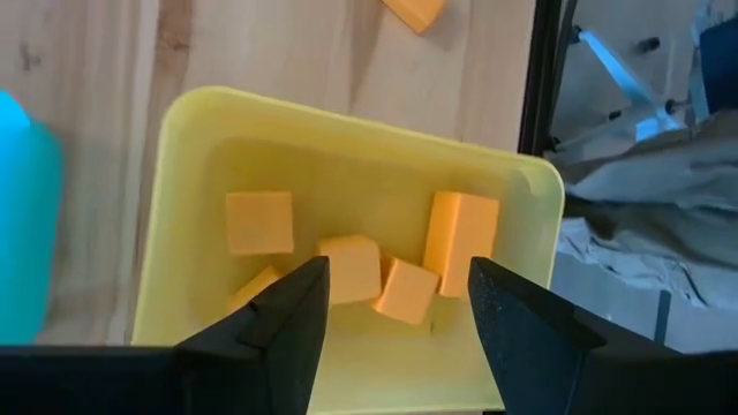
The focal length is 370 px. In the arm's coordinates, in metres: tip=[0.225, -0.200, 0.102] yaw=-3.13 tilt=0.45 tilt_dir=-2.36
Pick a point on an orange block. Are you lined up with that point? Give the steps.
Orange block: pixel (352, 251)
Spot straight below the gripper: (324, 236)
Gap right in the picture: about 0.010 m
Gap up in the picture: about -0.005 m
Picture right, in the arm's axes = (cos(yaw), sin(yaw)) = (cos(-3.13), sin(-3.13)) = (-1.000, -0.012)
Picture up, in the arm's axes = (-sin(yaw), cos(yaw)) = (0.012, -1.000)
Move = gap right * picture right + gap up * picture up = 0.010 * (-1.000, -0.012) + (-0.005) * (0.012, -1.000) = (-0.010, 0.005) m
Target = tip + move = (0.225, -0.200) + (-0.010, 0.005) = (0.215, -0.195) m
Distance to move = sqrt((-0.010)^2 + 0.005^2) = 0.011 m
Lined up (within 0.02 m)? 0.011 < 0.02, so yes
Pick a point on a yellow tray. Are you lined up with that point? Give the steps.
Yellow tray: pixel (362, 171)
Spot straight below the gripper: (324, 236)
Gap right in the picture: about 0.024 m
Gap up in the picture: about 0.039 m
Picture right, in the arm's axes = (cos(yaw), sin(yaw)) = (cos(-3.13), sin(-3.13)) = (-1.000, -0.012)
Picture up, in the arm's axes = (-sin(yaw), cos(yaw)) = (0.012, -1.000)
Move = gap right * picture right + gap up * picture up = 0.024 * (-1.000, -0.012) + 0.039 * (0.012, -1.000) = (-0.024, -0.039) m
Target = tip + move = (0.225, -0.200) + (-0.024, -0.039) = (0.201, -0.239) m
Distance to move = sqrt((-0.024)^2 + (-0.039)^2) = 0.046 m
Lined up (within 0.02 m)? 0.046 >= 0.02, so no
